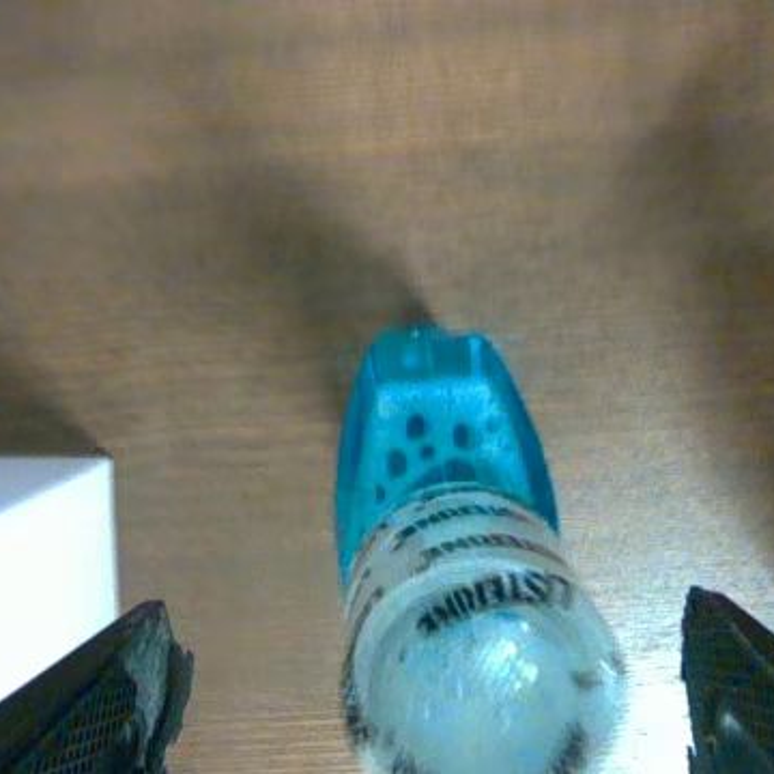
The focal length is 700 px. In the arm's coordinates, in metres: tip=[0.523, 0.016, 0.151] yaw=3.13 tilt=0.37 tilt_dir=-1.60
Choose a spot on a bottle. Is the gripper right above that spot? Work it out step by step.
Bottle: at (484, 674)
Where the gripper would land: (397, 455)
Gap right in the picture ≈ 0.011 m
Gap up in the picture ≈ -0.004 m
Picture right, in the arm's axes = (cos(yaw), sin(yaw)) = (cos(3.13), sin(3.13)) = (-1.000, 0.012)
Picture up, in the arm's axes = (-sin(yaw), cos(yaw)) = (-0.012, -1.000)
Move = gap right * picture right + gap up * picture up = 0.011 * (-1.000, 0.012) + (-0.004) * (-0.012, -1.000) = (-0.011, 0.004) m
Goal = tip + move = (0.523, 0.016) + (-0.011, 0.004) = (0.512, 0.020) m
Distance to move = sqrt((-0.011)^2 + 0.004^2) = 0.012 m
Lined up (within 0.02 m)? 0.012 < 0.02, so yes
